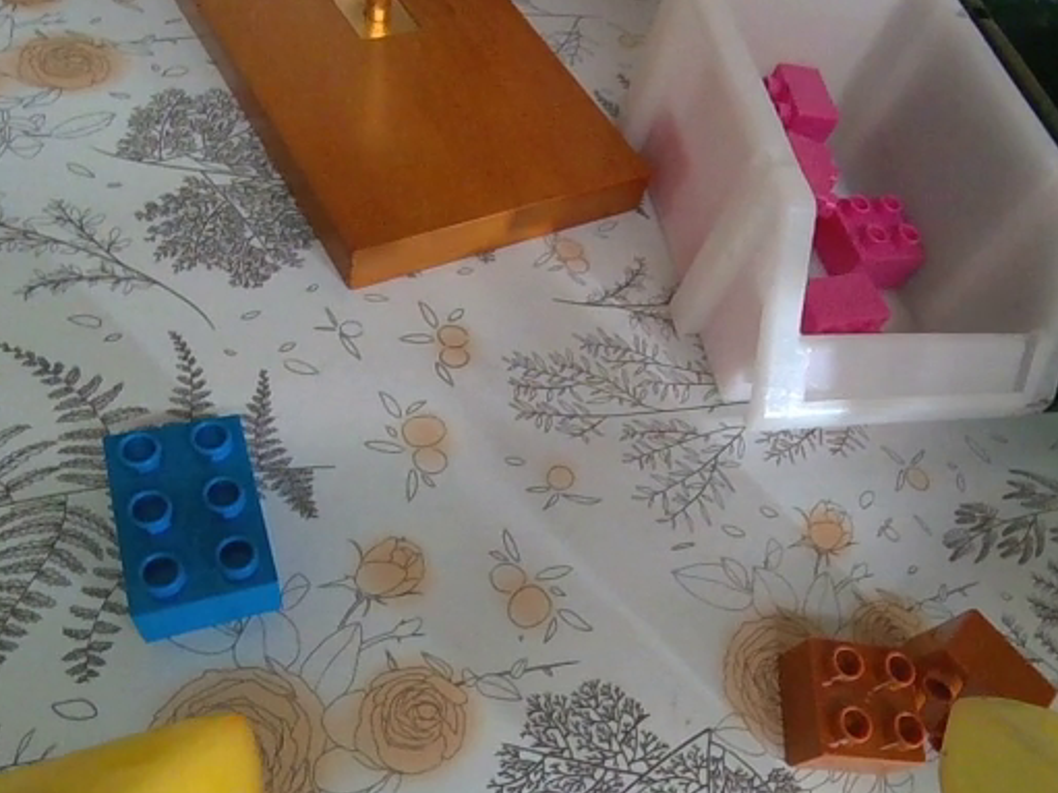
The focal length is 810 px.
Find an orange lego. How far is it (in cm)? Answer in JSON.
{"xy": [851, 700], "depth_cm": 21.5}
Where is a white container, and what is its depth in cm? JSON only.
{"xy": [938, 131], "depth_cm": 31.0}
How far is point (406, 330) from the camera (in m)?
0.257
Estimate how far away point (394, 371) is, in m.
0.249
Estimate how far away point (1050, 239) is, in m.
0.267
